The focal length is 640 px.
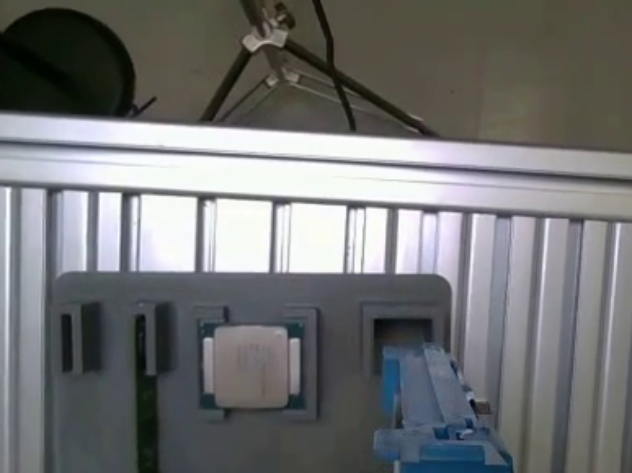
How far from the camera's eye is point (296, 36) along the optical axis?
46.67 inches

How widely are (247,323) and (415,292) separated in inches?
3.51

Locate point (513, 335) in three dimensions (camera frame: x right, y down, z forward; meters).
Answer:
(0.108, 0.054, 0.339)

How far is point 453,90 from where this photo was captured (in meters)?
1.173

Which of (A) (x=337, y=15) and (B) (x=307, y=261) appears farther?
(A) (x=337, y=15)

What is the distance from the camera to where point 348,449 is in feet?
1.096

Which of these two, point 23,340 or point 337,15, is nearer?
point 23,340

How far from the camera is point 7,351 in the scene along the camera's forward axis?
35.5 centimetres

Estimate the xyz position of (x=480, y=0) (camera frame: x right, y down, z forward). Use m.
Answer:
(0.301, -0.426, 1.175)

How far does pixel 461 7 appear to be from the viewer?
117.7 centimetres

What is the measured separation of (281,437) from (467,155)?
7.13 inches

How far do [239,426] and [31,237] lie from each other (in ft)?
0.486

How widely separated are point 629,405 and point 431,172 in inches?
6.76

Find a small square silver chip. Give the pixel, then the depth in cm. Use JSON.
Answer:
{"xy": [250, 366], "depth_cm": 32.6}

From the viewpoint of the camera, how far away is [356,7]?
1.188 metres

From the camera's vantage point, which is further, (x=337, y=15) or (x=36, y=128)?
(x=337, y=15)

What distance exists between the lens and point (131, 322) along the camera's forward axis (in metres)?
0.320

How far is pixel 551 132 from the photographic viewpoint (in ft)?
3.807
